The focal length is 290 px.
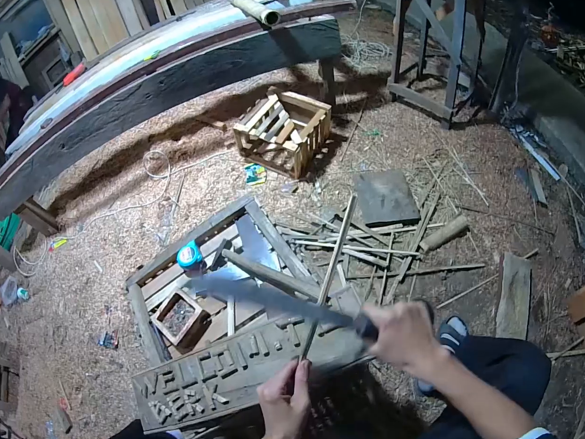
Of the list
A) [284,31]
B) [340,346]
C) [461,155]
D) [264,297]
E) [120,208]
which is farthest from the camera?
[120,208]

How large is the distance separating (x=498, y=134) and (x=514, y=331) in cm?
103.2

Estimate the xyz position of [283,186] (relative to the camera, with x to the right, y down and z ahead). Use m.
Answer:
(-0.035, -0.135, 1.197)

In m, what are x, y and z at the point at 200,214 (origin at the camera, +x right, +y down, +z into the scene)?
(-0.384, -0.025, 1.176)

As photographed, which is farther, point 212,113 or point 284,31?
point 212,113

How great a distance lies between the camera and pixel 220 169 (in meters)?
1.29

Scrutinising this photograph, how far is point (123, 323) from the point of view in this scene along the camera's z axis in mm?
973

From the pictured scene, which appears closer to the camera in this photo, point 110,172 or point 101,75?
point 101,75

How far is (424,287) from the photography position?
0.88 m

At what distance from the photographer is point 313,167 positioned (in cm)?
121.0

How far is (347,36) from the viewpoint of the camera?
6.285 feet

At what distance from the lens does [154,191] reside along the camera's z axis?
1301mm

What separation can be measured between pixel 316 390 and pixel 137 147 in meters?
1.40

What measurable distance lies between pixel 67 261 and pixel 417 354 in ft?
5.52

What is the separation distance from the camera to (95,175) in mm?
1420

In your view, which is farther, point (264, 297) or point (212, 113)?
point (212, 113)

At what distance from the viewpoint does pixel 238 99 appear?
140.6 centimetres

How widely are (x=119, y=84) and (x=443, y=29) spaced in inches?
51.65

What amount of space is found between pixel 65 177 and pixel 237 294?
1.59 metres

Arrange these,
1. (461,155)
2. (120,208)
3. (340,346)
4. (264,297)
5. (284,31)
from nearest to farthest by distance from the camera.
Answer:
(340,346)
(264,297)
(284,31)
(461,155)
(120,208)

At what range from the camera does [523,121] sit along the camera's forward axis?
1.32 meters

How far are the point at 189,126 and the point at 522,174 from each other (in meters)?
1.70

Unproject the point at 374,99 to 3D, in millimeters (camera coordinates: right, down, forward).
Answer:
(436, -668, 1451)
